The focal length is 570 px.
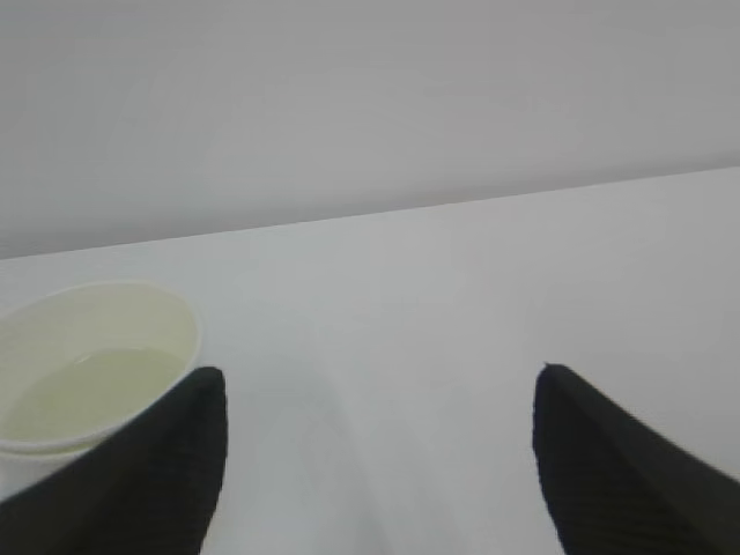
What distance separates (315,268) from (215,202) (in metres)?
0.103

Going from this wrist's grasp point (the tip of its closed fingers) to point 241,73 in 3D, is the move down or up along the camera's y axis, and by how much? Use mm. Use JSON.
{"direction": "up", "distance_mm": 149}

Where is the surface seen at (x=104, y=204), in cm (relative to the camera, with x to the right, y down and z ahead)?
(-18.1, -3.7, 39.1)

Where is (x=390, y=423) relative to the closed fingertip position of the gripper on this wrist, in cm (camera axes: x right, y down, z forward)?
(0.7, 4.3, 13.6)

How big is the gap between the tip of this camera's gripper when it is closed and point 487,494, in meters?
0.131

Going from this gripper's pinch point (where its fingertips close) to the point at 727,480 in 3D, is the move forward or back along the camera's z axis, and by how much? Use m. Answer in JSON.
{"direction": "back", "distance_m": 0.044}

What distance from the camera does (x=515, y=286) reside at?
35.1 centimetres

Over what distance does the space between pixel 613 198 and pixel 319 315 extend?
0.893 feet

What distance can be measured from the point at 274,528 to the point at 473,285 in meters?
0.190

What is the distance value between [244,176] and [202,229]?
53 mm

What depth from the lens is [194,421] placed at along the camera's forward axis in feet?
0.329

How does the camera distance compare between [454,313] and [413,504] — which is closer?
[413,504]

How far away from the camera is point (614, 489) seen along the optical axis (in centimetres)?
8.5

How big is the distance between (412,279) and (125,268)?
178 mm

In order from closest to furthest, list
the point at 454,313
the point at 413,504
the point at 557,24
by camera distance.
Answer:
the point at 413,504, the point at 454,313, the point at 557,24

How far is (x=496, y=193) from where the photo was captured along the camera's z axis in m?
0.479

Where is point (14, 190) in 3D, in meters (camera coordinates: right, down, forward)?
(-0.228, -0.044, 0.369)

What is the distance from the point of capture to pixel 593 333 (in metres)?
0.313

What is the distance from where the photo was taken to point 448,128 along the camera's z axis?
1.405 feet

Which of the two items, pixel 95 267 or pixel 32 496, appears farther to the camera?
pixel 95 267

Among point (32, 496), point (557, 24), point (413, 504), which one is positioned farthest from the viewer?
point (557, 24)

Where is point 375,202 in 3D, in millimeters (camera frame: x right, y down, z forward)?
(4, -44, 452)

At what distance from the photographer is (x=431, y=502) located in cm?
22.4

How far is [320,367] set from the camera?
0.286 metres

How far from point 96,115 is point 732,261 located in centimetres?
41.9

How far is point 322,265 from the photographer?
1.199 ft

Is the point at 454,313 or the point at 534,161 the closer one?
the point at 454,313
